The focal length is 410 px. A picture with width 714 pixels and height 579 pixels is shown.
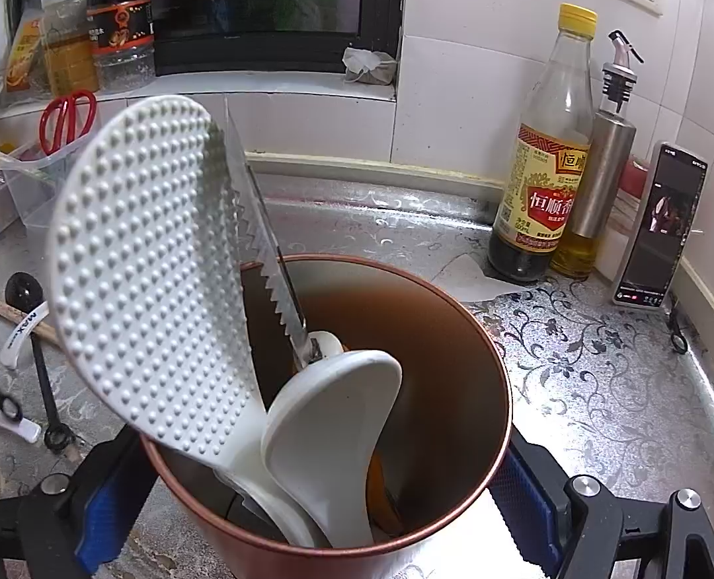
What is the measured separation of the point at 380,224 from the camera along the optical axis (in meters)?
0.417

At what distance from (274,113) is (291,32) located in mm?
149

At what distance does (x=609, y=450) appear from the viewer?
227mm

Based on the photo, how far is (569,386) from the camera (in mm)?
271

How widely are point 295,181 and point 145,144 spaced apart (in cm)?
36.7

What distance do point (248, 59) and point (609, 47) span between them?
16.41 inches

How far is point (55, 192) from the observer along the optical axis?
33.8 centimetres

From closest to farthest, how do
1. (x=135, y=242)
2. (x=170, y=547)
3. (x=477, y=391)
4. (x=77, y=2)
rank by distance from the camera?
(x=135, y=242) → (x=477, y=391) → (x=170, y=547) → (x=77, y=2)

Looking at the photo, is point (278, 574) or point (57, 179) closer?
point (278, 574)

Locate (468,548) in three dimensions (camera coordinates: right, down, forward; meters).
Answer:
(0.062, 0.136, 0.179)

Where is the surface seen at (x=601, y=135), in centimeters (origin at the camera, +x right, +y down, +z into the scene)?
(22.1, -13.5, 30.0)

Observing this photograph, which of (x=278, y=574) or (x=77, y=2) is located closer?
(x=278, y=574)

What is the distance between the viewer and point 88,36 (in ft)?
1.136

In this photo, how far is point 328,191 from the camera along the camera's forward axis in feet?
1.393

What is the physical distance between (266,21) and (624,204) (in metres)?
0.471

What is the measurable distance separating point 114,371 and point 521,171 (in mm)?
325

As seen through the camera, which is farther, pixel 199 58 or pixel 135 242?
pixel 199 58

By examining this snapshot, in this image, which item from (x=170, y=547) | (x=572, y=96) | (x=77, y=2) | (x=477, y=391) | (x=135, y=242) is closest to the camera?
(x=135, y=242)

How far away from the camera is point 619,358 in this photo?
0.296 meters

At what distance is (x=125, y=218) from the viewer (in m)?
0.063

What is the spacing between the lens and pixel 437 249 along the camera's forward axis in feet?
1.285

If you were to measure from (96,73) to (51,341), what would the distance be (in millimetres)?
354

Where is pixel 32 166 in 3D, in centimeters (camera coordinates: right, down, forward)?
(-32.6, -12.7, 30.4)
